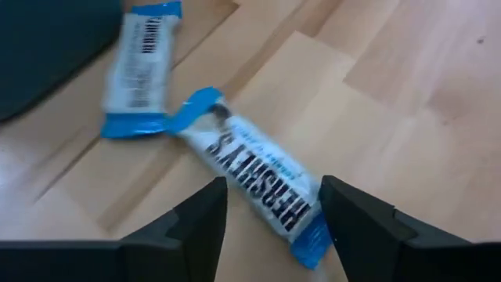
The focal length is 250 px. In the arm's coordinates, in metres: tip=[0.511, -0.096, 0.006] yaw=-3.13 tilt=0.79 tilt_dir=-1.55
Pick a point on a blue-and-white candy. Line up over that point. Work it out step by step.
Blue-and-white candy: pixel (258, 184)
Where the gripper would land: (276, 187)
Gap right in the picture ~ -0.008 m
Gap up in the picture ~ 0.001 m
Picture right, in the arm's axes = (cos(yaw), sin(yaw)) = (cos(-3.13), sin(-3.13)) = (-1.000, -0.012)
Picture up, in the arm's axes = (-sin(yaw), cos(yaw)) = (0.012, -1.000)
Move = gap right * picture right + gap up * picture up = -0.008 * (-1.000, -0.012) + 0.001 * (0.012, -1.000) = (0.008, -0.001) m
Goal = tip + move = (0.511, -0.096) + (0.008, -0.001) = (0.519, -0.097) m
Distance to move = sqrt(0.008**2 + (-0.001)**2) = 0.008 m
Lined up before the move (within 0.02 m)? 0.008 < 0.02, so yes
